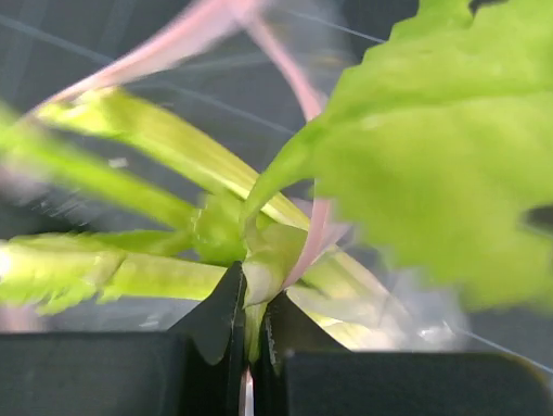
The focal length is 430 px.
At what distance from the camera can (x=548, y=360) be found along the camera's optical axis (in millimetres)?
382

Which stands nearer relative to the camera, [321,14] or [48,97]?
[321,14]

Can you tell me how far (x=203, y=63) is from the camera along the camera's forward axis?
42.8 centimetres

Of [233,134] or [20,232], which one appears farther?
[233,134]

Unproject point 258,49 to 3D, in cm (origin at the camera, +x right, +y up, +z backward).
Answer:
(-1.8, 15.5, -41.9)

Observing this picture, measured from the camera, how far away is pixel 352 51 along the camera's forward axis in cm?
40.4

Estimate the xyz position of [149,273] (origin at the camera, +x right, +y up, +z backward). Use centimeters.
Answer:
(-4.1, -2.1, -13.4)

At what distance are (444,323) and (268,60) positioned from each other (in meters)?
0.299

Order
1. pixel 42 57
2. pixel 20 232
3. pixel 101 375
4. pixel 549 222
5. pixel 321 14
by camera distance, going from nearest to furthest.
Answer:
1. pixel 101 375
2. pixel 20 232
3. pixel 549 222
4. pixel 321 14
5. pixel 42 57

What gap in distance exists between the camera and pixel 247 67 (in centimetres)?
42.1

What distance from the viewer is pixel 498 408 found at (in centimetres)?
3.5

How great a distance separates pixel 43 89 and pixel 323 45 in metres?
0.308

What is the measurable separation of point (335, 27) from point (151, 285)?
0.348 meters

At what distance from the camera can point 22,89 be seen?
464 millimetres

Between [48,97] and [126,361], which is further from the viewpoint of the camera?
[48,97]

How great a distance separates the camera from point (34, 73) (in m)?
0.461

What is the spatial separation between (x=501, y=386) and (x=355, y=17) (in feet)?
1.371

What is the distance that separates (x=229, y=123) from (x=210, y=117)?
0.80 inches

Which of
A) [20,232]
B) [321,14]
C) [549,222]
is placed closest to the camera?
[20,232]

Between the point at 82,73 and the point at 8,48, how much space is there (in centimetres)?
10.1

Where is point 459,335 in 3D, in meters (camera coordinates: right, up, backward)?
(0.168, -0.117, -0.393)

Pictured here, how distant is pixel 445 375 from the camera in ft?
0.121

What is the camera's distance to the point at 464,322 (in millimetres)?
393
